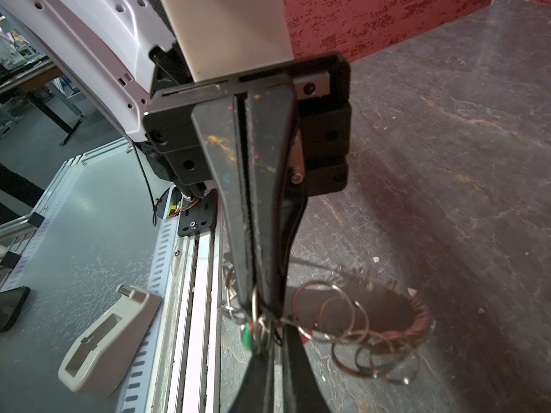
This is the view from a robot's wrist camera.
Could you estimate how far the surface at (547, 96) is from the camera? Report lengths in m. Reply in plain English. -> The z-distance from the camera to the surface at (547, 96) is 0.341 metres.
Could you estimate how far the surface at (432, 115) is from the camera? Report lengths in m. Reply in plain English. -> The z-distance from the camera to the surface at (432, 115) is 0.390 metres.
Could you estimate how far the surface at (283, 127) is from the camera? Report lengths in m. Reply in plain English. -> The z-distance from the camera to the surface at (283, 127) is 0.091 metres.
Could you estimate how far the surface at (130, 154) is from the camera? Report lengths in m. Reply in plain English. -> The z-distance from the camera to the surface at (130, 154) is 0.651 metres.
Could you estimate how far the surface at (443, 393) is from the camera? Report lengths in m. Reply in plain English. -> The z-distance from the camera to the surface at (443, 393) is 0.210 metres.
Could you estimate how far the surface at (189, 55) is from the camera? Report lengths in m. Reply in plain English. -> The z-distance from the camera to the surface at (189, 55) is 0.117 metres.
